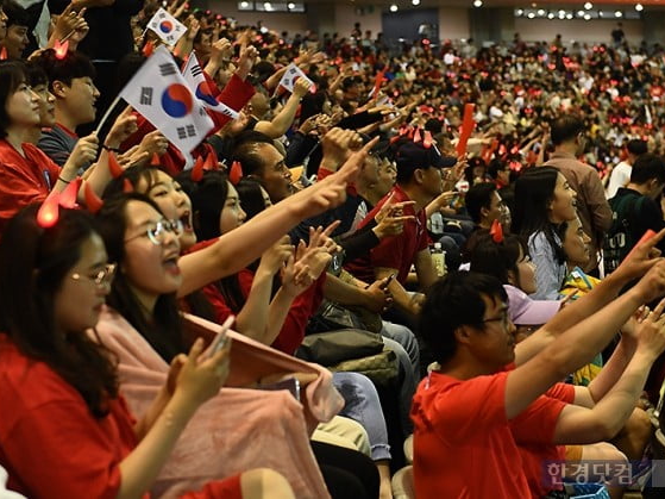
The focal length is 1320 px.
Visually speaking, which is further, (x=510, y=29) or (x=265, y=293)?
(x=510, y=29)

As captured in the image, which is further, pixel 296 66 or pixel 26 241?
pixel 296 66

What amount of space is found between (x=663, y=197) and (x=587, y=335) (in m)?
5.40

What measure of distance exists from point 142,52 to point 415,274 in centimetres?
166

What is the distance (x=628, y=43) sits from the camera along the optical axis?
3090 cm

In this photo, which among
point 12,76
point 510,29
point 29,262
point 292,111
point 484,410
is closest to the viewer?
point 29,262

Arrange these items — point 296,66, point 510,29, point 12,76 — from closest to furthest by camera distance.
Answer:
1. point 12,76
2. point 296,66
3. point 510,29

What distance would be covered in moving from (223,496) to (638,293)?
3.55ft

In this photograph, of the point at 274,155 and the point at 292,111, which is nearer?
the point at 274,155

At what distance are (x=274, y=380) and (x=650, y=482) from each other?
75.9 inches

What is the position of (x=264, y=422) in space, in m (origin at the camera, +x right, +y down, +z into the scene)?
(-0.14, 0.35, 2.69)

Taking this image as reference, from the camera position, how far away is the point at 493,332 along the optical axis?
10.7 feet

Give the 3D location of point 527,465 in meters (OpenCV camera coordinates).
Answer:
(0.51, 0.57, 3.46)

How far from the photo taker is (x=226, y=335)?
2453 mm

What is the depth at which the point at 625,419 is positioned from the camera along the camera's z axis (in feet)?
10.8

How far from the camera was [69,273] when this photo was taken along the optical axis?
2.44m

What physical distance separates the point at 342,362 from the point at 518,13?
27202 mm

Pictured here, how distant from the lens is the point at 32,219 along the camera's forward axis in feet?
8.08

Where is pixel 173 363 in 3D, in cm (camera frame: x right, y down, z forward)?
(-30, 21, 247)

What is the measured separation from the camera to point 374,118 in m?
6.93

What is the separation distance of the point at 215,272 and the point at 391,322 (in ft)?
8.42

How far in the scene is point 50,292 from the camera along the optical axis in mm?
2431

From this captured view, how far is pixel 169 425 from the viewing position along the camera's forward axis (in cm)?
236
